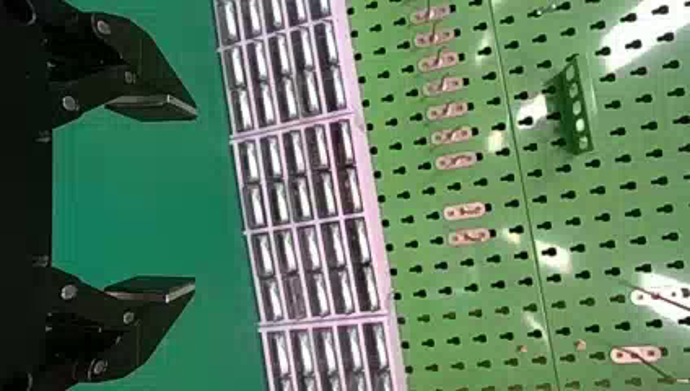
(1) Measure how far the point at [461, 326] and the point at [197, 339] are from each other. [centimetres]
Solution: Just about 48.3 centimetres.
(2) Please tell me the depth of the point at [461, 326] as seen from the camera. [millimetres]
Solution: It's about 684 millimetres away.
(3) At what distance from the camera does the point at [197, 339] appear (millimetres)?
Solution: The point at [197, 339] sits about 448 millimetres away.
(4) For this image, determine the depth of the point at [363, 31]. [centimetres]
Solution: It's roughly 72.4 centimetres from the lens.
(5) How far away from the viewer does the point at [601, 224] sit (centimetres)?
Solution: It's roughly 63.3 centimetres from the lens.
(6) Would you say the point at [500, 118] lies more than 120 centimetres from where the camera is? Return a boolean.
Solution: False
